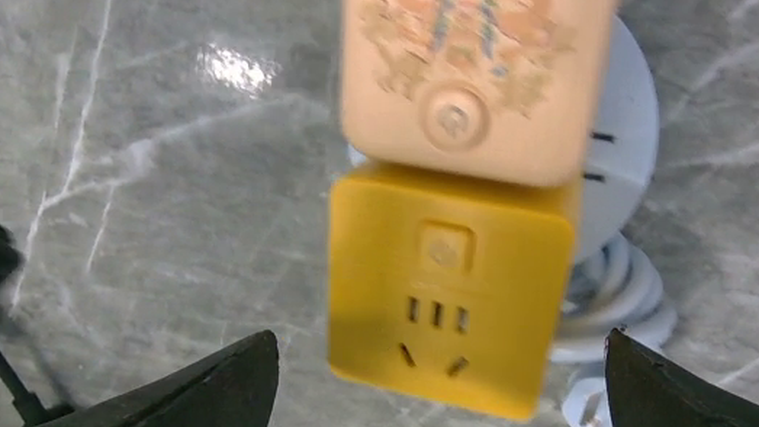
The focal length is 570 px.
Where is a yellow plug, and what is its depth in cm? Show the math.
Position in the image: (449, 265)
Endpoints: (328, 282), (561, 298)
Apparent span = √((561 - 328)² + (298 - 282)²) = 234 px
Actual span ≈ 5.8 cm
Distance from the camera = focal length × actual span / apparent span = 570 × 5.8 / 234 = 14.1 cm
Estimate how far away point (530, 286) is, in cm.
13.5
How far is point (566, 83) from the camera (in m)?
0.114
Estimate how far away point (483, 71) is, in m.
0.117
